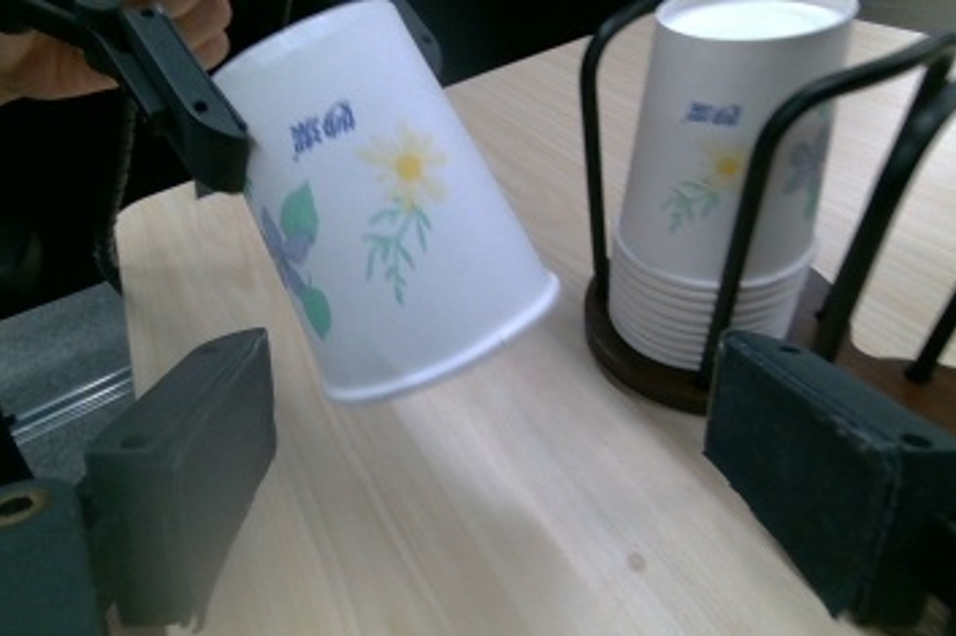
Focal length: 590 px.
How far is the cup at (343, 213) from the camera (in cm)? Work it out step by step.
Physical span ≈ 5.6 cm
Edge pixels: (270, 253), (473, 144)
Span in the image = √((473 - 270)² + (253 - 144)²) = 230 px
Distance from the camera = focal length · physical span / span in the image = 590 · 5.6 / 230 = 14.4 cm
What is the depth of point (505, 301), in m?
0.139
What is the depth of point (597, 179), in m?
0.230
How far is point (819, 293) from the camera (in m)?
0.251
